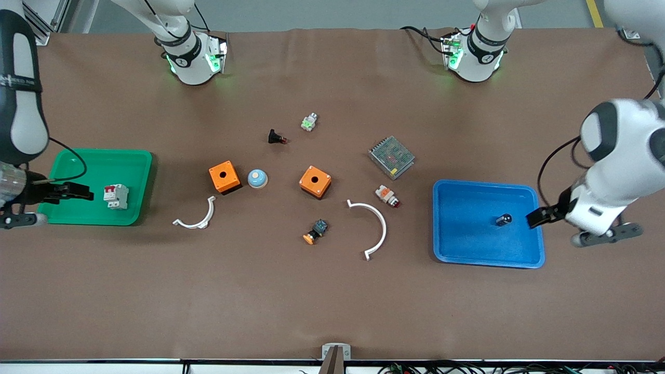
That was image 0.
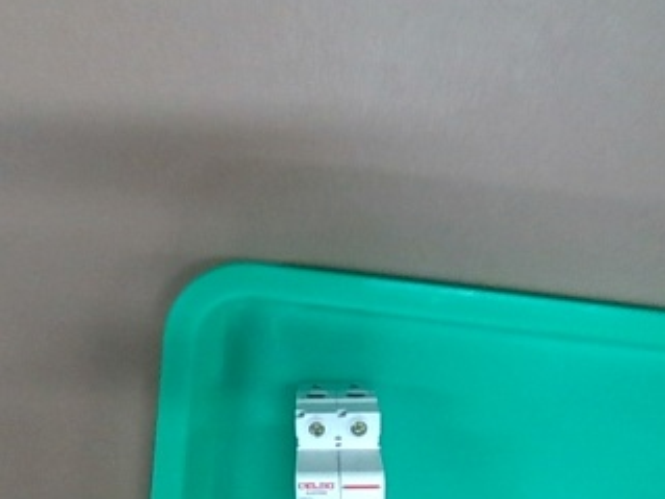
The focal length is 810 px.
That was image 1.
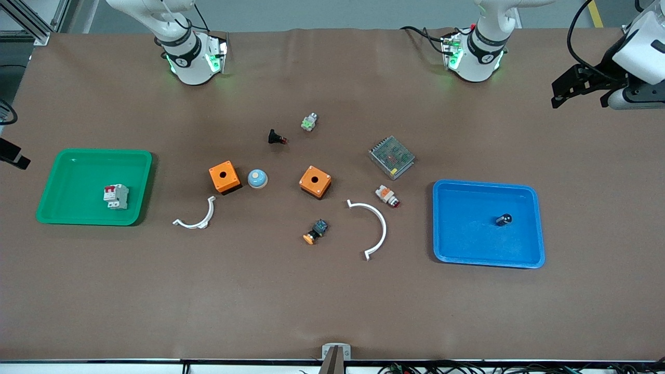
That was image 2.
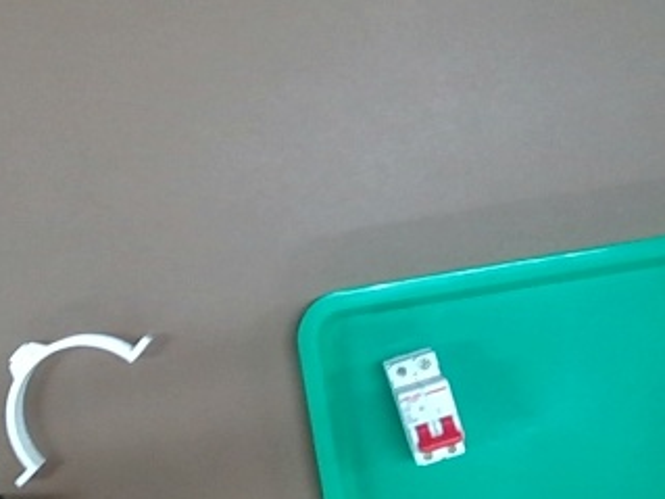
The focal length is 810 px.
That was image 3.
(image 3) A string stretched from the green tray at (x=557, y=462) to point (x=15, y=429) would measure 16.3 inches.
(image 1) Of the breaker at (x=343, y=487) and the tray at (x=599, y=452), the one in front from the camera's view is the breaker.
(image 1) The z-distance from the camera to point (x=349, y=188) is 14.1 inches.
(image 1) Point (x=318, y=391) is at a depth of 14.3 inches.
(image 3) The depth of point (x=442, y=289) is 23.6 inches.
